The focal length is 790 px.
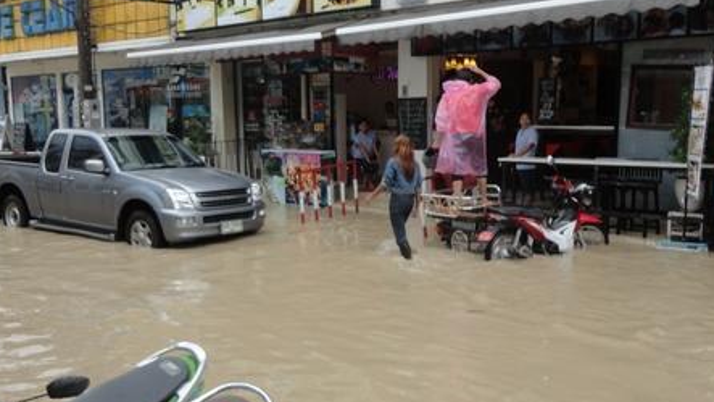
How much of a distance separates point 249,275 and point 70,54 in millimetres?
16271

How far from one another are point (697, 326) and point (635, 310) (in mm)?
642

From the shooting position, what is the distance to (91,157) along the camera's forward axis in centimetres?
1171

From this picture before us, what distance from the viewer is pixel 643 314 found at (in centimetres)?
729

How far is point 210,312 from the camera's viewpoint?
7632 mm

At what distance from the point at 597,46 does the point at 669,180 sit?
2506 millimetres

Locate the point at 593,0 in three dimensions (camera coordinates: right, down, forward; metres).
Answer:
(3.13, -2.63, 10.59)

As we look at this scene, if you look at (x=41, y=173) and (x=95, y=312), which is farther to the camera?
(x=41, y=173)

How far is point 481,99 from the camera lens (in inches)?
424

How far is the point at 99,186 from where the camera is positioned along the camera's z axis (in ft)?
37.6

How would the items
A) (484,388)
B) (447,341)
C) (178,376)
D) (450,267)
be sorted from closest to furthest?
(178,376), (484,388), (447,341), (450,267)

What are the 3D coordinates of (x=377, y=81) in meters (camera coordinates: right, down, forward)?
(0.50, -2.88, 19.19)

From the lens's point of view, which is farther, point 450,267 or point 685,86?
point 685,86

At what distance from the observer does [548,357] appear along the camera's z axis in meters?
6.14

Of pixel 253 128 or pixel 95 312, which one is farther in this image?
pixel 253 128

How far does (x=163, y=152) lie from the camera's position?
12100 mm

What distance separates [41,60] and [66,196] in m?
14.7

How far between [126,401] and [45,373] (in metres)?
3.11

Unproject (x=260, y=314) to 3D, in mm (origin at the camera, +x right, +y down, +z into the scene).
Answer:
(-936, 1091, 7546)

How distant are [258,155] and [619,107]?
911 centimetres

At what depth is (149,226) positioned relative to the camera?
36.1 feet

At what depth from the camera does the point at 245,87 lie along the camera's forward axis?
19591 mm

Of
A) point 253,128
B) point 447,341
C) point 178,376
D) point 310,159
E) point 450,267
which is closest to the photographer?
point 178,376
